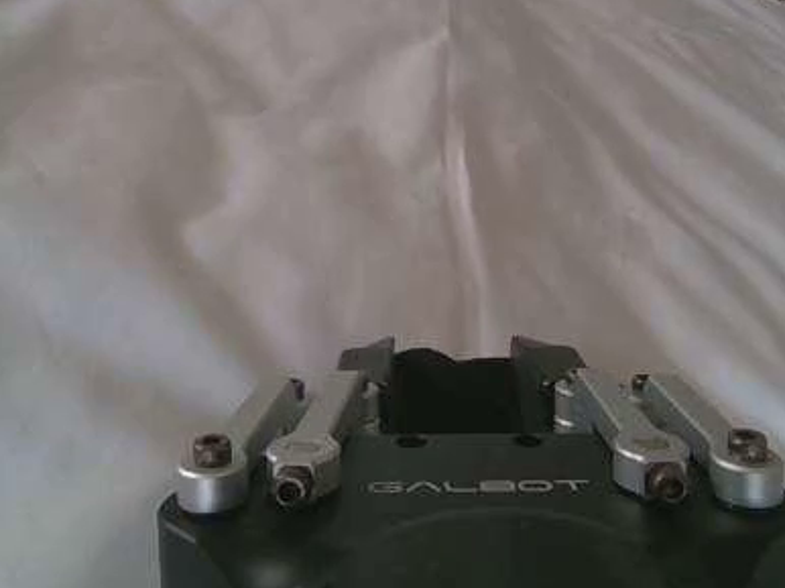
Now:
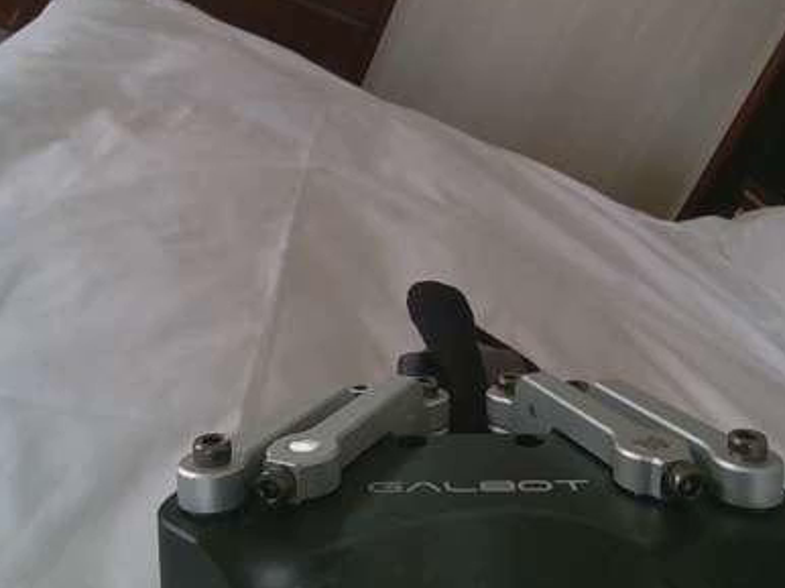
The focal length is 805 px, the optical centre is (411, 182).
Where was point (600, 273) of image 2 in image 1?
[723, 12]
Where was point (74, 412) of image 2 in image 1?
[305, 13]
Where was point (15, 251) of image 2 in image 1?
out of view
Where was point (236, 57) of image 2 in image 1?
out of view
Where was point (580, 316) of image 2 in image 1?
[712, 36]
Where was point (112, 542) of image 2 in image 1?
[367, 97]
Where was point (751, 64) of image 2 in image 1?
out of view
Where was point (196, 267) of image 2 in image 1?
out of view
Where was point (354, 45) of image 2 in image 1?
out of view
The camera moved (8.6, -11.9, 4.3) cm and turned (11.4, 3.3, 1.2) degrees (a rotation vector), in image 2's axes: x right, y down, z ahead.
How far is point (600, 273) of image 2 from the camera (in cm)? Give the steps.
In image 1: (723, 12)
Lens distortion: small
With the camera's turn undone = (723, 12) rotated by (-11.4, -3.3, -1.2) degrees = (663, 171)
Disparity in y = 171 - 273 = -102 px
Pixels from centre = 171 - 182 = -11 px
Depth = (focal length * move down - pixels from centre * move ahead) / disparity = (805 * (-11.9) - (-11) * 4.3) / (-102) = (-9579.5 - (-47.3)) / (-102) = -9532.2 / (-102) = 93.5 cm
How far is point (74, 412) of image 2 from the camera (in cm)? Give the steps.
In image 1: (305, 13)
Lens distortion: small
With the camera's turn undone = (305, 13) rotated by (-11.4, -3.3, -1.2) degrees = (258, 178)
Disparity in y = 178 - 412 = -234 px
Pixels from centre = 178 - 182 = -4 px
Depth = (focal length * move down - pixels from centre * move ahead) / disparity = (805 * (-11.9) - (-4) * 4.3) / (-234) = (-9579.5 - (-17.2)) / (-234) = -9562.3 / (-234) = 40.9 cm
